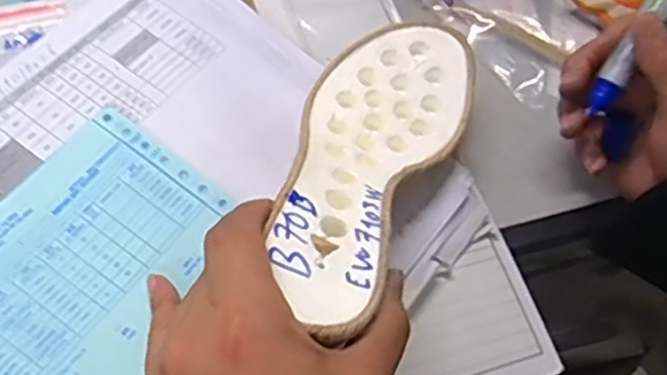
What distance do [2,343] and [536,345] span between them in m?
0.262

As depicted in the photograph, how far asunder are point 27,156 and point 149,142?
59 mm

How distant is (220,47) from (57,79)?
0.091 m

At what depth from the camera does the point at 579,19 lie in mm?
499

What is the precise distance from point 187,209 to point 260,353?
0.134 m

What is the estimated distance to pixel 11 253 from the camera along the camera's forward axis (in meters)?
0.323

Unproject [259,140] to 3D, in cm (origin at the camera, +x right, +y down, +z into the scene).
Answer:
(-4.0, -2.6, 37.5)

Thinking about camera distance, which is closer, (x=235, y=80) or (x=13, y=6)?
(x=235, y=80)

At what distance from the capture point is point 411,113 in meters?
0.393

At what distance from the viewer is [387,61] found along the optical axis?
40.8 cm

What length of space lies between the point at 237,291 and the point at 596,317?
0.597 m

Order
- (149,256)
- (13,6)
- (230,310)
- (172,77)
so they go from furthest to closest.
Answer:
1. (13,6)
2. (172,77)
3. (149,256)
4. (230,310)

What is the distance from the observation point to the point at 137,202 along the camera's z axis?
346 mm

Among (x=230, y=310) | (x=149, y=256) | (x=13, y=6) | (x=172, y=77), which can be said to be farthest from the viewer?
(x=13, y=6)

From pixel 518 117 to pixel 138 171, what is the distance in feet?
0.797

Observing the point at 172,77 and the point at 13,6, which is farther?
the point at 13,6

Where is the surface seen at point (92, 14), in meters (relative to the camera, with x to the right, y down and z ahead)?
(-0.137, -0.098, 0.394)

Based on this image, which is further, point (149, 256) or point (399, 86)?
point (399, 86)

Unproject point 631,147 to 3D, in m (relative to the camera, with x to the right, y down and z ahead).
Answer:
(0.172, -0.023, 0.400)

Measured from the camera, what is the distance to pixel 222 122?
377 millimetres

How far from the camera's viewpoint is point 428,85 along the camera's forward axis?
1.323 ft

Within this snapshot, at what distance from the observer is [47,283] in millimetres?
319

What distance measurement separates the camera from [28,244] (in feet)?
1.070
